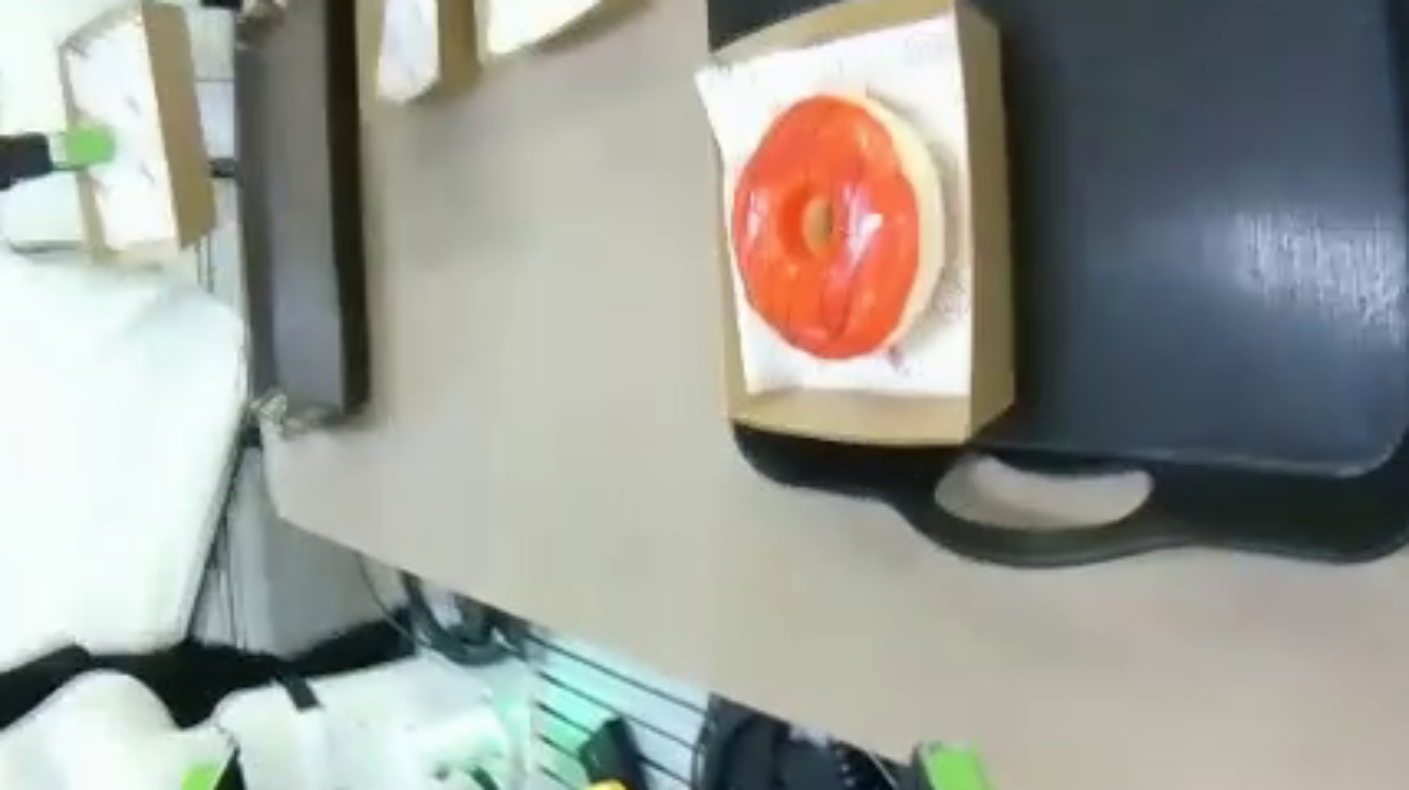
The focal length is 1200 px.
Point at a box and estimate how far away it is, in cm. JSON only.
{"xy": [913, 47], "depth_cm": 36.4}
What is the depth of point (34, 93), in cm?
393.8
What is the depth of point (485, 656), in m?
1.07
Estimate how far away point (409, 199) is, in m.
0.82
